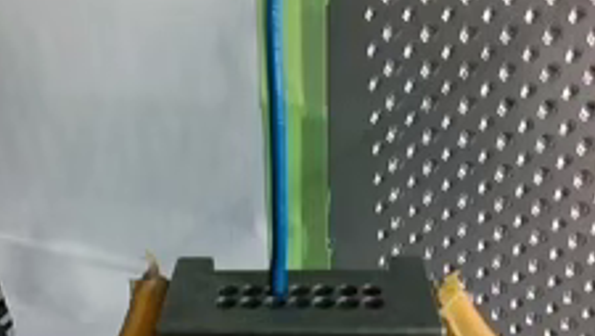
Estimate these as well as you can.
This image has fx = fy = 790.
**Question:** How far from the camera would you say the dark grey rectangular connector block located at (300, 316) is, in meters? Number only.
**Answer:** 0.125

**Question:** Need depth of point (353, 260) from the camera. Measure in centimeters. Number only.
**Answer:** 50.3

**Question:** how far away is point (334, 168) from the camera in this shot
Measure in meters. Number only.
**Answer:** 0.473

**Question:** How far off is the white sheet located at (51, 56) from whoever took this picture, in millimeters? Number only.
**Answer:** 510

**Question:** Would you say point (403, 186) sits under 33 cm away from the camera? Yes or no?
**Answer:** no

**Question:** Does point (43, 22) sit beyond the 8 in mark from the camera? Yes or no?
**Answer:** yes

